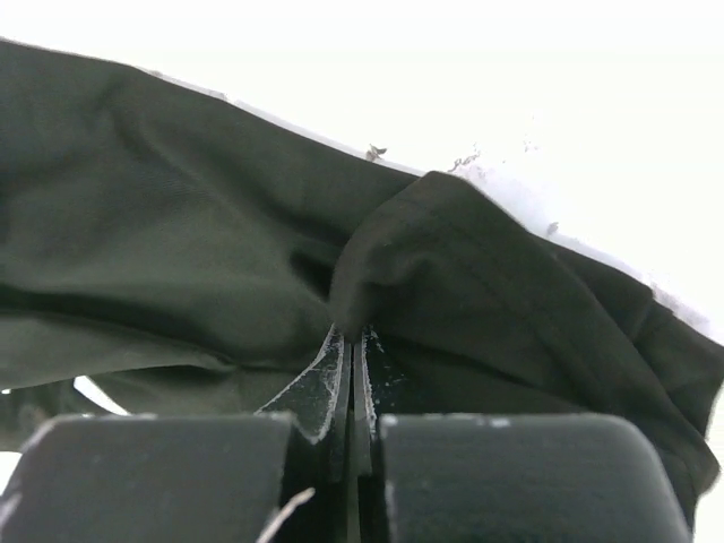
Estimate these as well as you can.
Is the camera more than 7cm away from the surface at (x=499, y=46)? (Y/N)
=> Y
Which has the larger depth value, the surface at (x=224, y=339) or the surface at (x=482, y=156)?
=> the surface at (x=224, y=339)
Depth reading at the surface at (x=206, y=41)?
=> 14.5cm
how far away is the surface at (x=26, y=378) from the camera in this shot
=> 20.7cm
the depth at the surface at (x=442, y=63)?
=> 12.5cm
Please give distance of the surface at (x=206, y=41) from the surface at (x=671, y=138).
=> 14.2cm
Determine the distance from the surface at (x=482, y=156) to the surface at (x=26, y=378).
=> 22.5cm
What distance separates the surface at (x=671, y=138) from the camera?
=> 11.5cm
